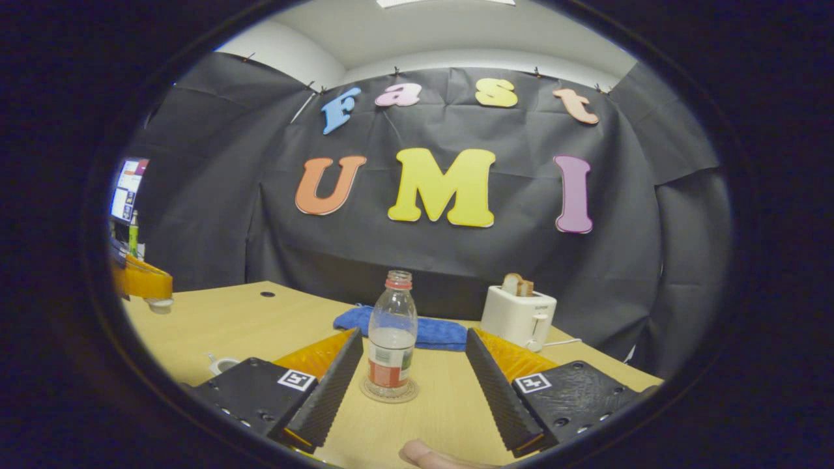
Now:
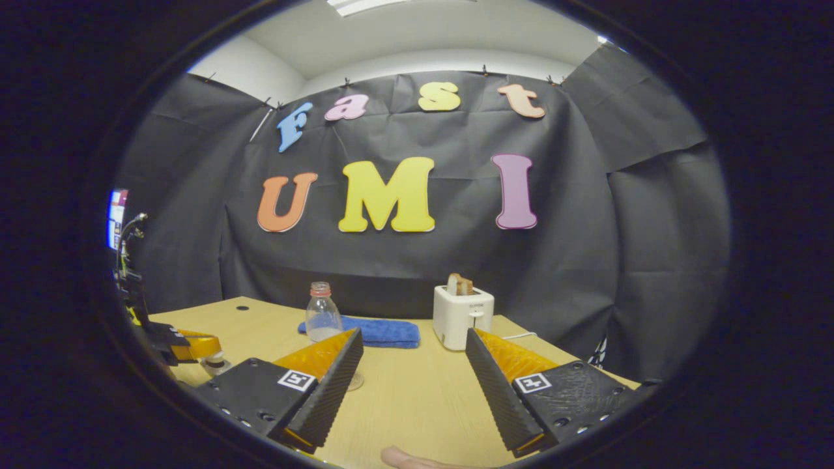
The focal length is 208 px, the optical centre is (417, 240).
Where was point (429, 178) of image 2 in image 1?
[489, 171]
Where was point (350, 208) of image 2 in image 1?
[403, 196]
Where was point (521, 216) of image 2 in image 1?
[579, 220]
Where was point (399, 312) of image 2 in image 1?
[446, 312]
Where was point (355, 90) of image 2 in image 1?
[406, 79]
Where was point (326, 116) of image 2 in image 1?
[376, 101]
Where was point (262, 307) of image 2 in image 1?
[290, 295]
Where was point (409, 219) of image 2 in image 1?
[467, 212]
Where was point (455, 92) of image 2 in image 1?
[511, 90]
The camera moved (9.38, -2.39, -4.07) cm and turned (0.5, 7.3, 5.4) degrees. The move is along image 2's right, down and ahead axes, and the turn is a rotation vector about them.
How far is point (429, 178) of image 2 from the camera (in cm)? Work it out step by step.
Match in image 1: (489, 171)
Lens distortion: too large to triangulate
Depth ≈ 69.6 cm
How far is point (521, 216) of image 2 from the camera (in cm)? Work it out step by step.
Match in image 1: (579, 220)
Lens distortion: too large to triangulate
Depth ≈ 60.4 cm
